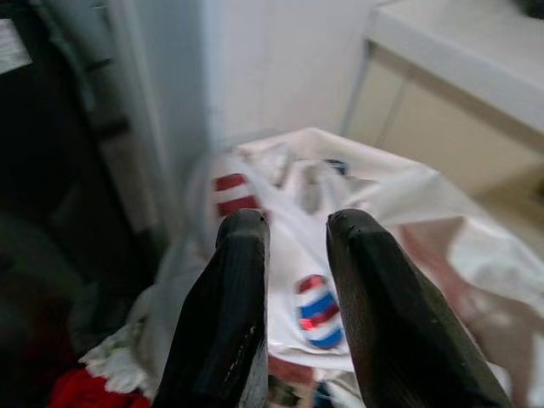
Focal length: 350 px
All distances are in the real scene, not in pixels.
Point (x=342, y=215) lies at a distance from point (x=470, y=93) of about 34.8 cm.
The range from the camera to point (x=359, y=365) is 7.6 cm.
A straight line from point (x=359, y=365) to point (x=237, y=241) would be 3.8 cm long.
